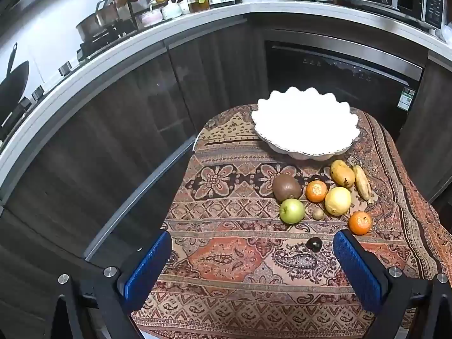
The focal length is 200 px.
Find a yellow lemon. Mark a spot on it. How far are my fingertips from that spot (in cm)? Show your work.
Where the fingertips would meet: at (252, 226), depth ≈ 13.1 cm
Yellow lemon: at (338, 200), depth ≈ 34.1 cm
Forward = object depth - fingertip depth = 34.1 - 13.1 = 21.0 cm
Right of the fingertips ≈ 16.0 cm
Down from the fingertips ≈ 1.4 cm
Straight-line distance = √(forward² + right² + down²) = √(21.0² + 16.0² + 1.4²) = 26.4 cm
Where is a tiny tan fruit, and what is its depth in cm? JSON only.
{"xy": [318, 213], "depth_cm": 36.0}
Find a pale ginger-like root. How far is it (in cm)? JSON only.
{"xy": [362, 183], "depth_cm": 38.2}
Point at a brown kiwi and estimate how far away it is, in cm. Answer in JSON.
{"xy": [287, 187], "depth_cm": 37.6}
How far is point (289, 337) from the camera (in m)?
0.230
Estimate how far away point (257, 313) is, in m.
0.265
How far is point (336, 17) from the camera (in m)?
0.402
